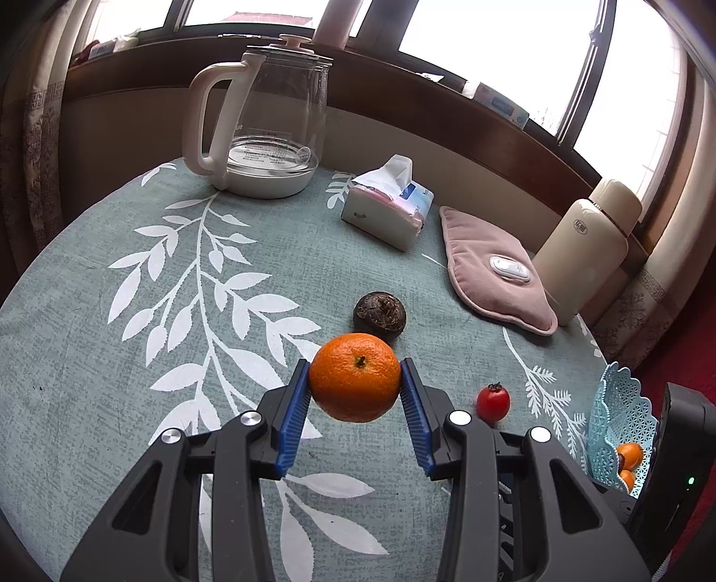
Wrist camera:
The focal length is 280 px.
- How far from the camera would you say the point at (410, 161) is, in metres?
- ~0.357 m.
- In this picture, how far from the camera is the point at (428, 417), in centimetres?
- ~8.0 cm.
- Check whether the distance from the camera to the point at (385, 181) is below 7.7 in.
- No.
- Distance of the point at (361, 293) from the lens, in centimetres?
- ~24.1 cm.
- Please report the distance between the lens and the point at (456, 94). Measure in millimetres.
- ~378 mm.
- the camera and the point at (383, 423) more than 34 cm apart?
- No.
